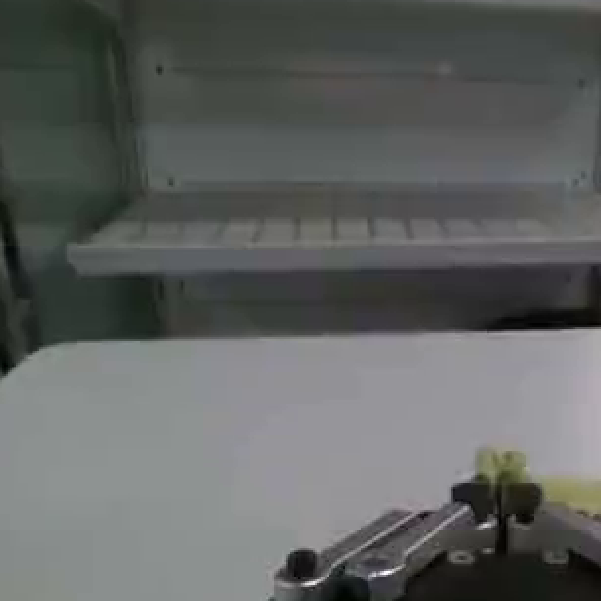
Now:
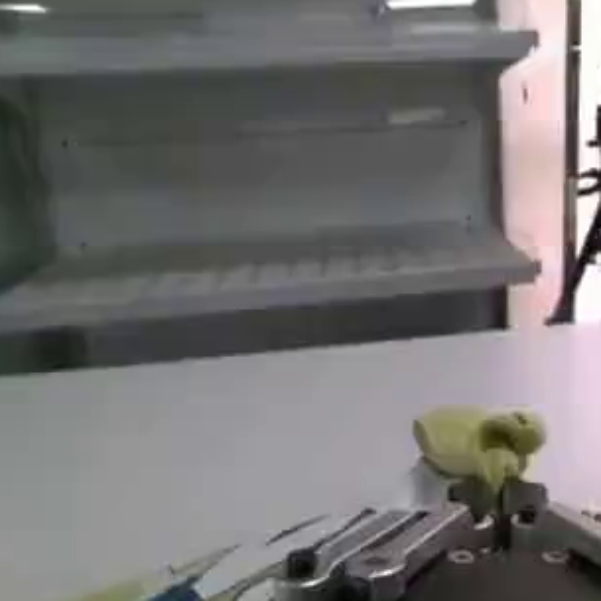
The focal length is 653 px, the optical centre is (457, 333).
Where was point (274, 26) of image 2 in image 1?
out of view
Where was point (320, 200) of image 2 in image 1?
[423, 152]
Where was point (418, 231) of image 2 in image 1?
[527, 194]
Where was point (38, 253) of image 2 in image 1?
[128, 186]
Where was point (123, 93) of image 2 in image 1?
[227, 17]
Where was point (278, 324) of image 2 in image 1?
[367, 281]
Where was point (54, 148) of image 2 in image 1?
[147, 72]
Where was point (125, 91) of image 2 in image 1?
[230, 15]
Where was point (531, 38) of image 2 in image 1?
out of view
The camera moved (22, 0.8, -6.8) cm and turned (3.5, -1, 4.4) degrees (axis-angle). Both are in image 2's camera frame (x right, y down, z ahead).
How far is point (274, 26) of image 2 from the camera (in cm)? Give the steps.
Same point in image 1: out of view, so can't triangulate
Depth ≈ 126.4 cm
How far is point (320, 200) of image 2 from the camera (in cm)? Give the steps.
Same point in image 1: (423, 152)
Lens distortion: small
With the camera's turn undone = (423, 152) rotated by (-3.5, 1, -4.4) degrees = (423, 197)
Disparity in x = 423 - 320 = 103 px
Pixels from centre = 423 - 457 = -34 px
Depth = (focal length × move right - pixels from centre × move ahead) / disparity = (653 × 22 - (-34) × (-6.8)) / 103 = (14366 - 231.2) / 103 = 14134.8 / 103 = 137.2 cm
